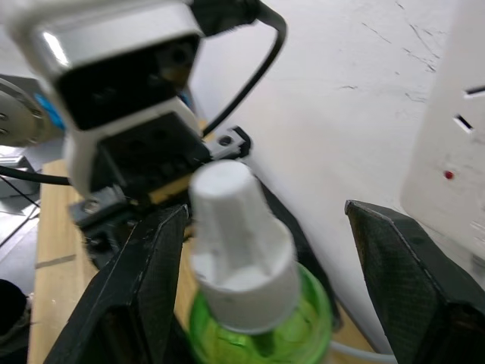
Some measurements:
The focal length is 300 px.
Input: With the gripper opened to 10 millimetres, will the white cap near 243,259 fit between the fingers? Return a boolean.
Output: false
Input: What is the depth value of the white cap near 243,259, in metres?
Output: approximately 0.073 metres
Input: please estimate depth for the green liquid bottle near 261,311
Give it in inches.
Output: approximately 3.0 inches
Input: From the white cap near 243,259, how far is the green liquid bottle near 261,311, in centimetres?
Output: approximately 1.5 centimetres
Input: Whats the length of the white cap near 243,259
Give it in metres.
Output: approximately 0.047 metres
